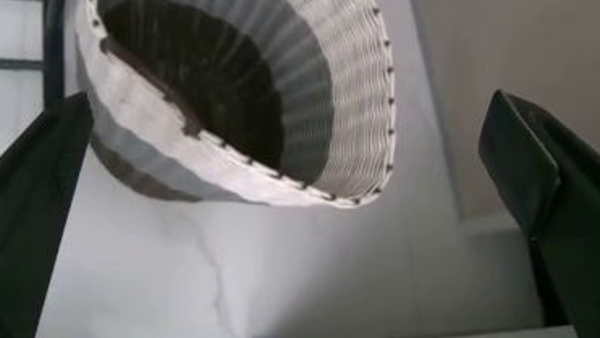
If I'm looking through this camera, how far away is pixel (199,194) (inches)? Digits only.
31.4
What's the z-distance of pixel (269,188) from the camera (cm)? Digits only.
62.1
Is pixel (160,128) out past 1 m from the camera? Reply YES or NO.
NO
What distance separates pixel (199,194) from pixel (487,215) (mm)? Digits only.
733
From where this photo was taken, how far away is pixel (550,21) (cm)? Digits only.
109.5
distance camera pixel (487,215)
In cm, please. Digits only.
124.7
